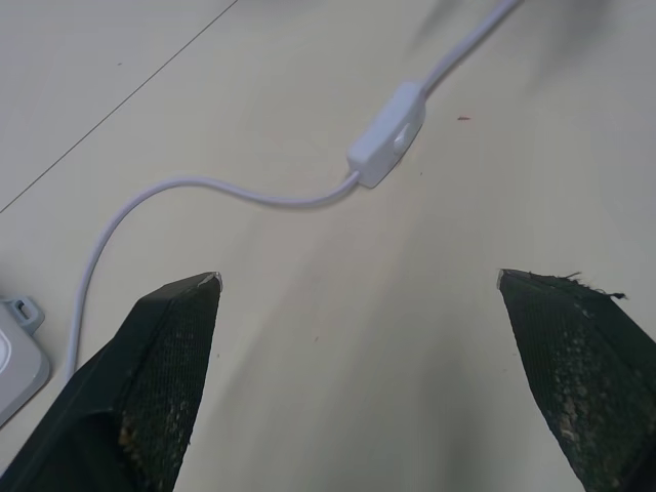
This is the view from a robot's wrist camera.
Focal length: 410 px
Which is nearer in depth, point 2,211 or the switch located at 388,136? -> switch located at 388,136
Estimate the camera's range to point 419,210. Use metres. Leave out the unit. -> 0.202
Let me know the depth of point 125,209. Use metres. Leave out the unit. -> 0.241
